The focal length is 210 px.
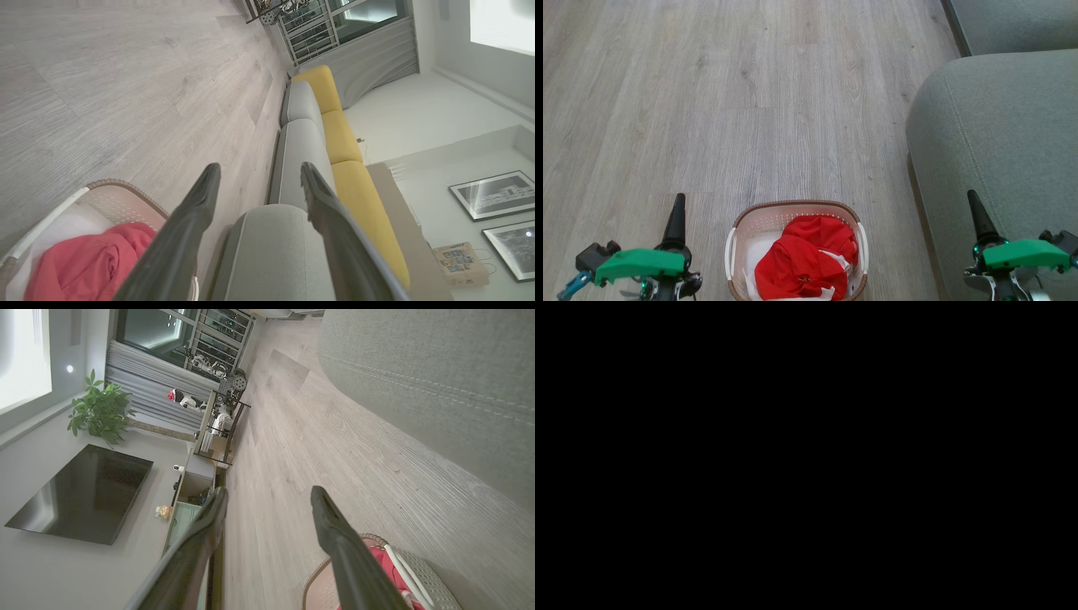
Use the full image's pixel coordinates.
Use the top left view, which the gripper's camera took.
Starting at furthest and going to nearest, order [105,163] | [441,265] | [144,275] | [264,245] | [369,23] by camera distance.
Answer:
[369,23], [441,265], [264,245], [105,163], [144,275]

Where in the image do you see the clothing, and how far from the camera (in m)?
[92, 259], 0.314 m

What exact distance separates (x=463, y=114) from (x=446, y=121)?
227 millimetres

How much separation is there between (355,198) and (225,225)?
4.097ft

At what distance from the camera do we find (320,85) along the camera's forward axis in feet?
9.806

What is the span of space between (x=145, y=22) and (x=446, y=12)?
4.228 metres

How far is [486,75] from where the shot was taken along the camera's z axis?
8.544 feet

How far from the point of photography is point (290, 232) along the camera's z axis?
2.139ft

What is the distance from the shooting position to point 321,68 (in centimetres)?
300.0

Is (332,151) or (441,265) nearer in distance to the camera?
(441,265)

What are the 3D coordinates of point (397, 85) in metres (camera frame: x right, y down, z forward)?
(2.403, -1.055, 3.663)

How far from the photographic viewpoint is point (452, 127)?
2.345m

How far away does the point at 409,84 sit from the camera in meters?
3.508

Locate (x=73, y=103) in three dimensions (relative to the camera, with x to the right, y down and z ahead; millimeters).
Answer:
(-449, -94, 461)

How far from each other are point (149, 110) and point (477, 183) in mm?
2953

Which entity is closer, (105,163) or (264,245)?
(105,163)

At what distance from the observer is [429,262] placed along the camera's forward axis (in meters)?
1.332

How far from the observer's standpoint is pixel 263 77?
2.107 meters
